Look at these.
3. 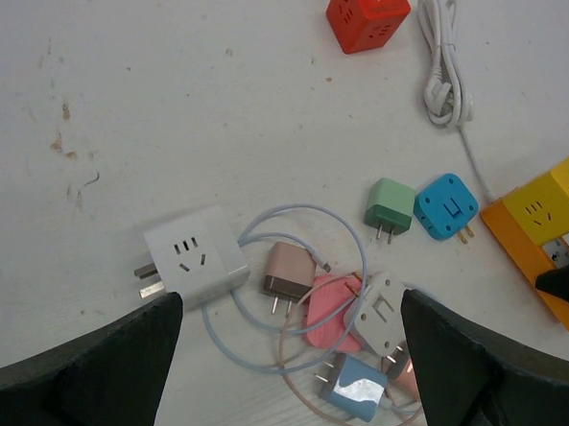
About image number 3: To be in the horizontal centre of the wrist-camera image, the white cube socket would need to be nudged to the right.
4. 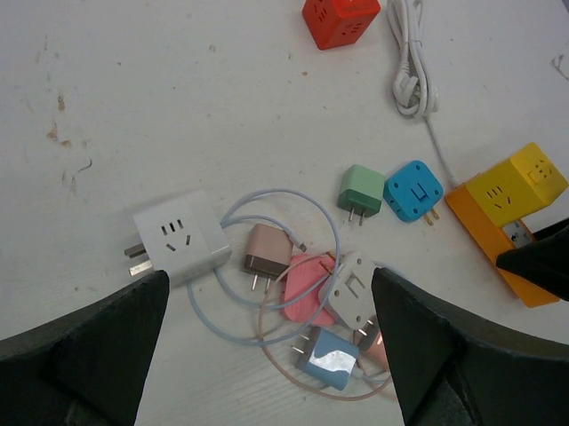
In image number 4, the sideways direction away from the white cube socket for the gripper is right.
